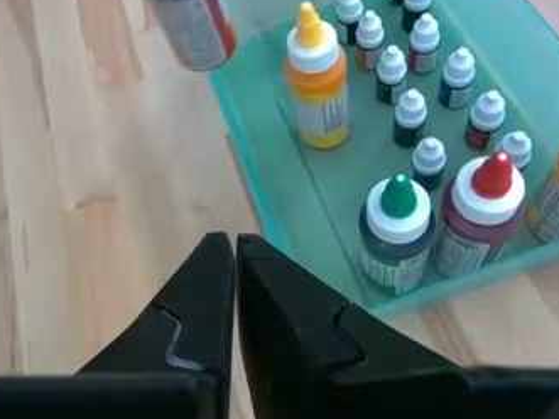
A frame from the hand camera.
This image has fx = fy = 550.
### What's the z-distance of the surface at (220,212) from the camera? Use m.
0.377 m

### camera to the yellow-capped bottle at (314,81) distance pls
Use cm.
31.4 cm

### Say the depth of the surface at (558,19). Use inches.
15.6 in

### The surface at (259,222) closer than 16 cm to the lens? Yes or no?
No

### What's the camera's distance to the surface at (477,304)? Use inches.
13.1 in

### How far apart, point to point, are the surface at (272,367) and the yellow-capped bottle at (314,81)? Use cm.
25.0 cm

